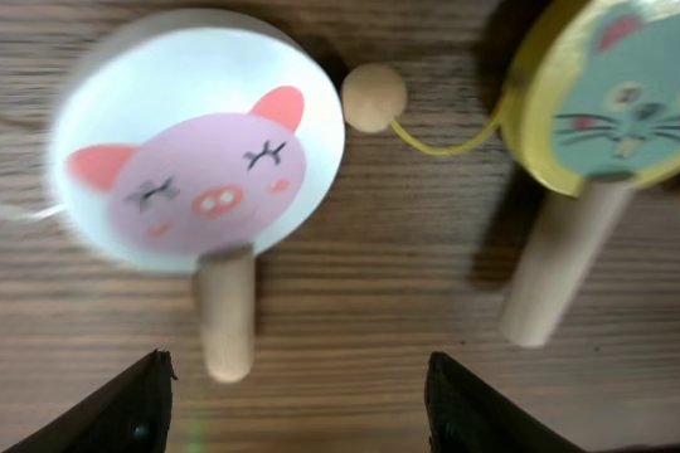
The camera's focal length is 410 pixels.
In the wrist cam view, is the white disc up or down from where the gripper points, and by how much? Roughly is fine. 6 cm up.
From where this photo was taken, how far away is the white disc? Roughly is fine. 6 cm.
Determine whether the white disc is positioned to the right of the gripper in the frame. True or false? False.
